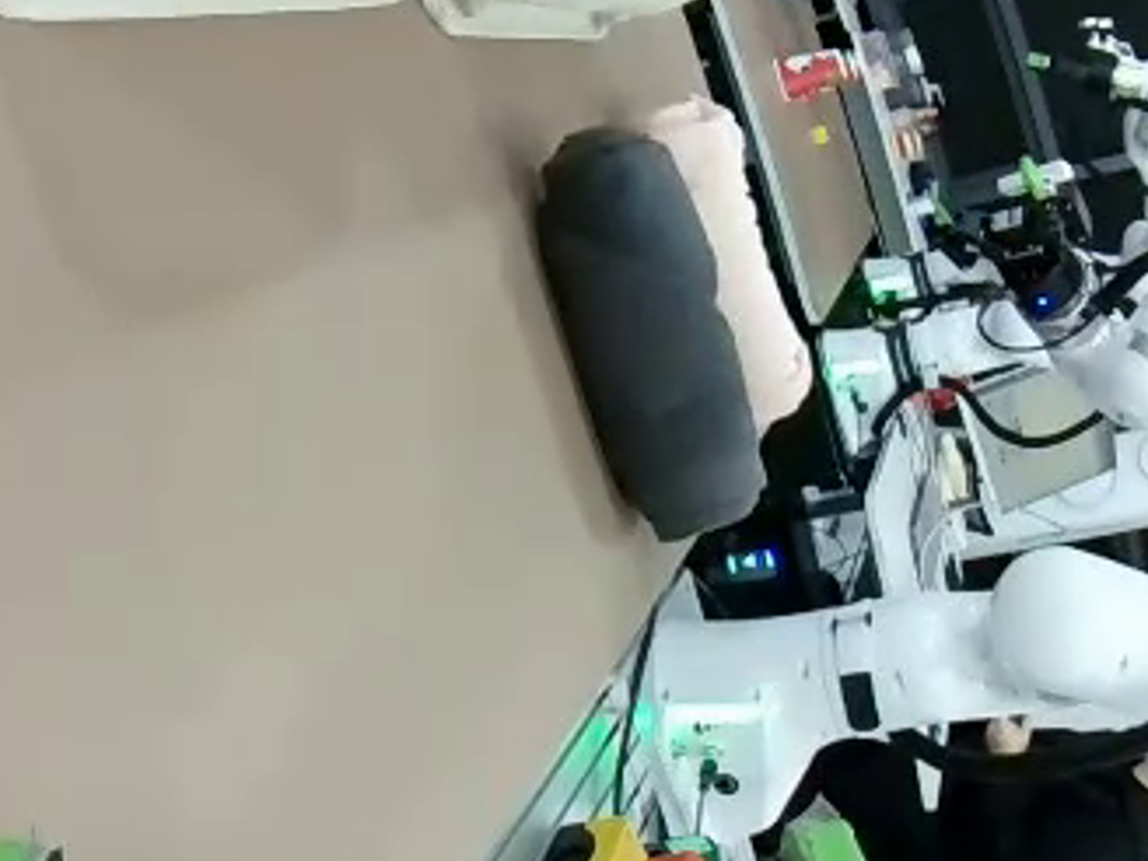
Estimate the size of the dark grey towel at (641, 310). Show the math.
Real size ≈ 21.0 cm
Opposite edges: (590, 130), (704, 530)
Size in the image = sqrt((704 - 590)^2 + (530 - 130)^2) = 416 px
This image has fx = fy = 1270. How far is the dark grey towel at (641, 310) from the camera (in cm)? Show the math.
Depth = focal length * real size / size in the image = 1270 * 21.0 / 416 = 64.1 cm
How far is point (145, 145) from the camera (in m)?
0.367
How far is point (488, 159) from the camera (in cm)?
59.6
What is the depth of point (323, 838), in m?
0.379
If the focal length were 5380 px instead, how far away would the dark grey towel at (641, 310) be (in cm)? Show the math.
Depth = focal length * real size / size in the image = 5380 * 21.0 / 416 = 271.6 cm
